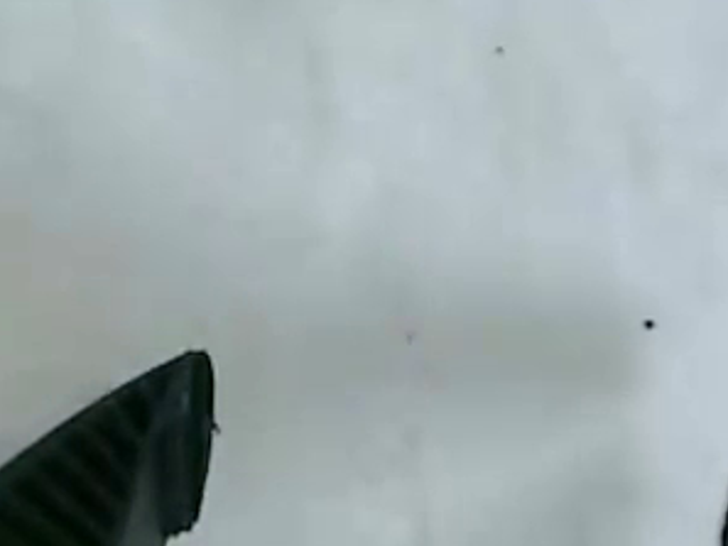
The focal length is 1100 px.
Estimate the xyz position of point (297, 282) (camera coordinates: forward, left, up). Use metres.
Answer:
(0.143, 0.009, -0.001)

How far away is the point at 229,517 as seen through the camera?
146mm

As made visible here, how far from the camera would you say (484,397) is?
14.6 centimetres

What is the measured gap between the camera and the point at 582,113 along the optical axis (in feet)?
0.47

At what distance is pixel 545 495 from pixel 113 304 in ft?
0.20

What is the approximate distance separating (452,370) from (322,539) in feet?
0.09

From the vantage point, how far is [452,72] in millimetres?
141

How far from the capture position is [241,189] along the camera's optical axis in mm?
141

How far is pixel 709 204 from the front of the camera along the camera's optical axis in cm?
14.5

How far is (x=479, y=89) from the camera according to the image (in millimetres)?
141

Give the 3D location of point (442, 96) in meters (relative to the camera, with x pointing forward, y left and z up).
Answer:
(0.141, -0.010, 0.022)

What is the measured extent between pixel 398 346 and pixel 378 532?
2.5 cm

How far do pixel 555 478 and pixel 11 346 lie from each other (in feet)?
0.24

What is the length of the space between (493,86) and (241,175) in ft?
0.11

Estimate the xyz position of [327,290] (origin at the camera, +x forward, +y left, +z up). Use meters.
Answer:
(0.143, 0.005, -0.002)

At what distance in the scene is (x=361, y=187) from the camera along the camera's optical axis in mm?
142

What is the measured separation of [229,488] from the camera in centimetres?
14.5
